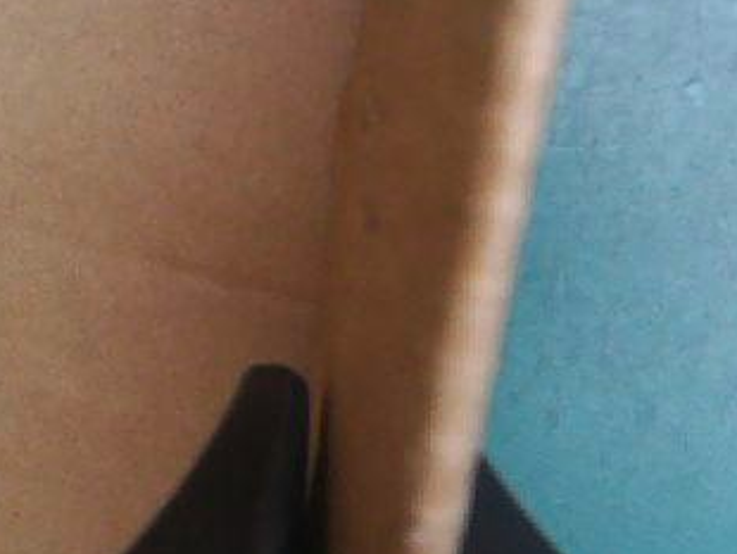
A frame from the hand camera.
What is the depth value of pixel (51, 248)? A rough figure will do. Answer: about 9 inches
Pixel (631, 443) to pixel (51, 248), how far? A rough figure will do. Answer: about 5 inches
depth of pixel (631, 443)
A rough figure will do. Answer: about 9 inches
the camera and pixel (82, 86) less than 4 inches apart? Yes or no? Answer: no
